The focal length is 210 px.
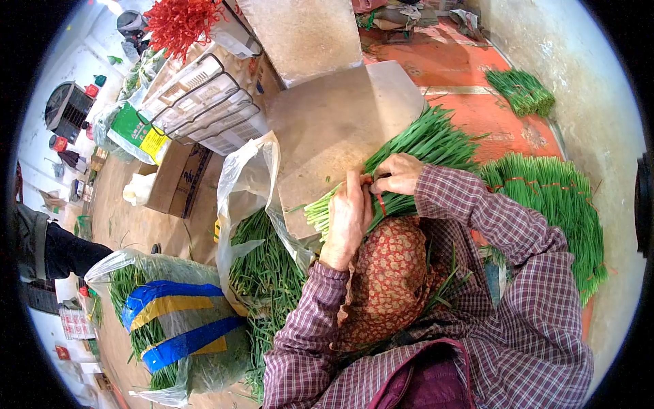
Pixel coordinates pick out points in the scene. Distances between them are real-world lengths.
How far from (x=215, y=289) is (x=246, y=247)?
215mm

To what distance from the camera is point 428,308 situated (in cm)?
36.8

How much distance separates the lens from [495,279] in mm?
630

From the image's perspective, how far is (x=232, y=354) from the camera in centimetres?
51.4

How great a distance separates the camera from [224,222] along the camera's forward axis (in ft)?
1.725

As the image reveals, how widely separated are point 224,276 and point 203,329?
8.70 inches

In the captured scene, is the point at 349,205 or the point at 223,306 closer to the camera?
the point at 349,205

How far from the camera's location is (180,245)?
38.75 inches

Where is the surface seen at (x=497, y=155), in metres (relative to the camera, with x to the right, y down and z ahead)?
(0.758, -0.230, 0.725)

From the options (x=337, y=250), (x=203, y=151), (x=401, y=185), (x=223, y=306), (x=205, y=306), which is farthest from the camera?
(x=203, y=151)

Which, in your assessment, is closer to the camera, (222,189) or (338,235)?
(338,235)

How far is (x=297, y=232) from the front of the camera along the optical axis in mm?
445

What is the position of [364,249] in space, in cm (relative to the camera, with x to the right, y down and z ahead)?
(5.6, 7.7, 36.0)

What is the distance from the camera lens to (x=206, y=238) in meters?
0.970

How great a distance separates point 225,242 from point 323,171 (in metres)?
0.379

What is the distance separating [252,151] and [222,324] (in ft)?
1.909

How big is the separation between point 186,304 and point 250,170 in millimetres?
457

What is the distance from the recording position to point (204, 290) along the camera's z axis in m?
0.587

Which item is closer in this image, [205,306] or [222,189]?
[222,189]

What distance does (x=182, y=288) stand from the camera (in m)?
0.497

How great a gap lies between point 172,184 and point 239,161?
0.814 m

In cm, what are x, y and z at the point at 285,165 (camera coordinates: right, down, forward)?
(-11.3, -9.6, 49.0)

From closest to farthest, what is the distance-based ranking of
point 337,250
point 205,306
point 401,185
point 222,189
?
point 401,185
point 337,250
point 222,189
point 205,306
